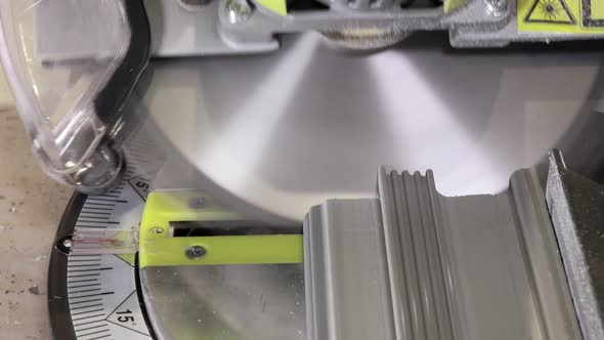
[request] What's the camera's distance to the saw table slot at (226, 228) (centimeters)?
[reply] 67.8cm
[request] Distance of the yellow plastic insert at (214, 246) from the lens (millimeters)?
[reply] 663mm
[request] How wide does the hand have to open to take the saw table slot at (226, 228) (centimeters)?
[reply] 0.9cm
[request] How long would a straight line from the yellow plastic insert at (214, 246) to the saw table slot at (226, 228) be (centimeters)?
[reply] 1.9cm
